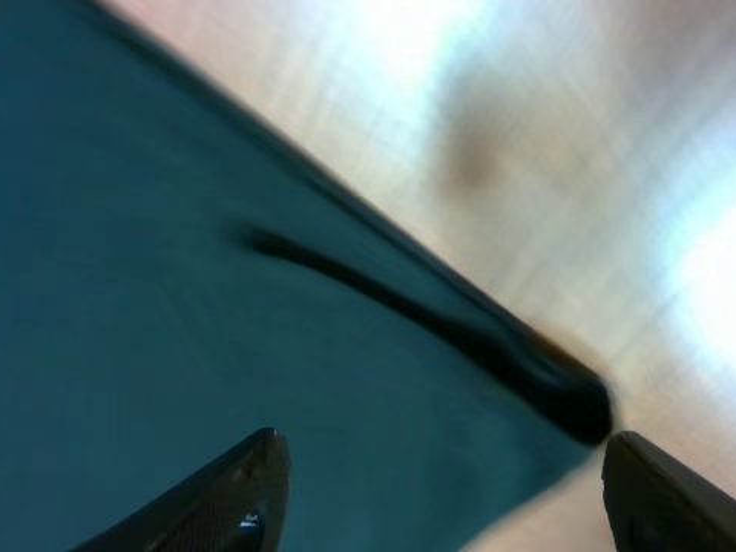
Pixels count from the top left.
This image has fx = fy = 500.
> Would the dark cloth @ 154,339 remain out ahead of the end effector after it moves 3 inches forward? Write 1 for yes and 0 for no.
1
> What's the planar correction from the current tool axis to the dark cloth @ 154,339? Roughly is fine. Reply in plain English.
To line the gripper up with the dark cloth @ 154,339 in its own frame, it should move 5 inches left and 2 inches down.
